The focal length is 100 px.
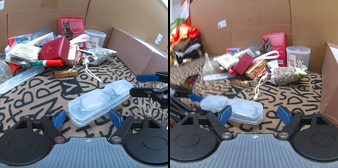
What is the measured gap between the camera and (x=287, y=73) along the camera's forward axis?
0.26m

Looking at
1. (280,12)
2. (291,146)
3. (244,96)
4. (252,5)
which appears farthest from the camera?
(252,5)

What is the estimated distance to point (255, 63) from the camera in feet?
1.05

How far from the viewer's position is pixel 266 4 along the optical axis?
30.6 cm

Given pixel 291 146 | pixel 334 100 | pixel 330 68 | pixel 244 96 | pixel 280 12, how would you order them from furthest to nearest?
1. pixel 280 12
2. pixel 244 96
3. pixel 330 68
4. pixel 334 100
5. pixel 291 146

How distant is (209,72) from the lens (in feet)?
1.30

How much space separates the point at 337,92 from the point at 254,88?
221 millimetres

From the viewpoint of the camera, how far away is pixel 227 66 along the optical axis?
347mm

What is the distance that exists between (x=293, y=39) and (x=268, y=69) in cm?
18.1

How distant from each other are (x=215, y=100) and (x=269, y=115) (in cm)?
12.4

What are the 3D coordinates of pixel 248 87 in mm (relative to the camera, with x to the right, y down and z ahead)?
(-15, 11, 293)

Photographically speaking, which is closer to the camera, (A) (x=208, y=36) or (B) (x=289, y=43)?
(B) (x=289, y=43)

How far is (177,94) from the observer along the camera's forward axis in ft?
0.58

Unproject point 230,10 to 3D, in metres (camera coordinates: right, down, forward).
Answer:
(-0.129, -0.392, 0.398)

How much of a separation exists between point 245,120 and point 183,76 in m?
0.46

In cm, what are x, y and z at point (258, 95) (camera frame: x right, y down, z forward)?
(1.3, 3.0, 25.8)

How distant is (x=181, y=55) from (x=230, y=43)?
43.4 centimetres

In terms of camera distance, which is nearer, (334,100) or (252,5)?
(334,100)

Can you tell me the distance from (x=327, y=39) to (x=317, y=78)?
0.16 m

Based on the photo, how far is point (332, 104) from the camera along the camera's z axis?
0.423ft

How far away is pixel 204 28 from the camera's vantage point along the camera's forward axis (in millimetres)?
575

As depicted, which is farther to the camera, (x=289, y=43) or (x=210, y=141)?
(x=289, y=43)

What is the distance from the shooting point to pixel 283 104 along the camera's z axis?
21.9 centimetres
